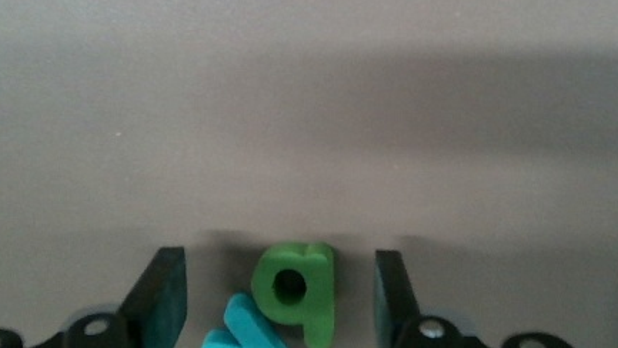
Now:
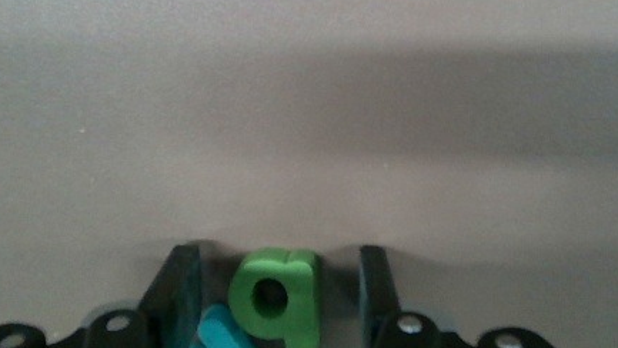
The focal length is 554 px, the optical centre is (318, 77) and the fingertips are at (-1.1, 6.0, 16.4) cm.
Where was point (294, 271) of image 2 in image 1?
[311, 263]
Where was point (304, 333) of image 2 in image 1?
[321, 319]
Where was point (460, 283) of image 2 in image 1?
[464, 275]
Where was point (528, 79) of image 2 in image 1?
[526, 87]
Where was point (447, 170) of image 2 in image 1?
[453, 171]
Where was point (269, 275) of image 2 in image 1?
[288, 266]
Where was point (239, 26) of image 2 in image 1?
[262, 39]
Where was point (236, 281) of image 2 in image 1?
[258, 271]
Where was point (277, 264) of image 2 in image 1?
[296, 256]
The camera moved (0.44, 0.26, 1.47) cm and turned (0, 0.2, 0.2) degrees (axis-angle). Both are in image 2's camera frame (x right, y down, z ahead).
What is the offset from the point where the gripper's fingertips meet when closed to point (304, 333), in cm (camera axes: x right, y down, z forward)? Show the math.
Match in image 1: (321, 319)
Lens distortion: small
With the camera's turn undone = (321, 319) rotated by (0, -0.2, -0.2) degrees = (320, 319)
Shift in x = 320 − 304 = 16 px
Pixels from centre = 320 − 318 = 2 px
Depth = (focal length × move right − pixels from centre × move ahead) / shift = (554 × 0.44 − 2 × 1.47) / 16 = (243.76 − 2.94) / 16 = 240.82 / 16 = 15.1 cm
Right of the camera = (x − centre x) × depth / focal length = (304 − 318) × 15.1 / 554 = -0.4 cm
Down from the camera = (y − centre y) × depth / focal length = (333 − 77) × 15.1 / 554 = 7.0 cm
From the fingertips = (right, down, depth) − fingertips = (-0.4, 7.0, 15.1) − (-1.1, 6.0, 16.4) = (0.7, 1.0, -1.3) cm
Between the fingers? yes
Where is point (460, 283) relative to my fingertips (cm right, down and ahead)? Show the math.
Match in image 1: (464, 275)
Lens distortion: small
With the camera's turn undone = (464, 275) rotated by (0, -0.2, -0.2) degrees = (463, 274)
Shift in y = 274 − 283 = -9 px, too small to triangulate
Depth ≈ 15.4 cm
Right of the camera = (x − centre x) × depth / focal length = (460 − 318) × 15.4 / 554 = 3.9 cm
Down from the camera = (y − centre y) × depth / focal length = (283 − 77) × 15.4 / 554 = 5.7 cm
From the fingertips = (right, down, depth) − fingertips = (3.9, 5.7, 15.4) − (-1.1, 6.0, 16.4) = (5.0, -0.3, -1.0) cm
Between the fingers? no
